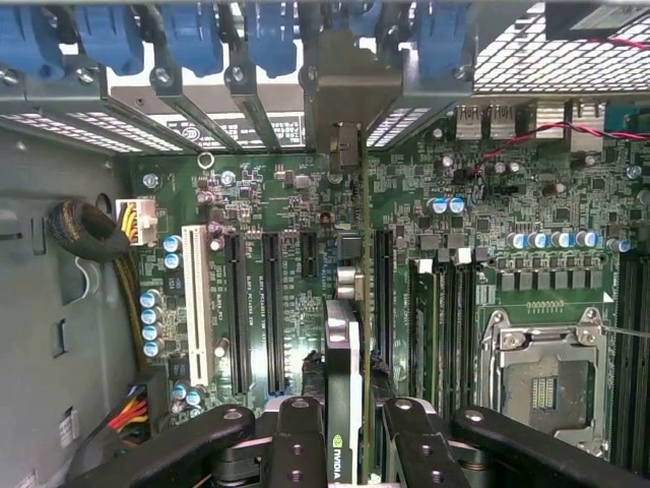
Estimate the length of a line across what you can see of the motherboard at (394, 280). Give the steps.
Physical span: about 27.5 cm
Opposite edges: (140, 260), (617, 299)
Span in the image = sqrt((617 - 140)^2 + (299 - 260)^2) = 479 px
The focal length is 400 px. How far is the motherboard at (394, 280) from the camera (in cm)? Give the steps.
Depth = focal length * physical span / span in the image = 400 * 27.5 / 479 = 23.0 cm
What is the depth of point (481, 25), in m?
0.106
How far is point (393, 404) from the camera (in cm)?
11.0
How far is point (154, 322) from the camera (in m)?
0.218
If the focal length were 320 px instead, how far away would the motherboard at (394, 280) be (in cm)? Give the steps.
Depth = focal length * physical span / span in the image = 320 * 27.5 / 479 = 18.4 cm
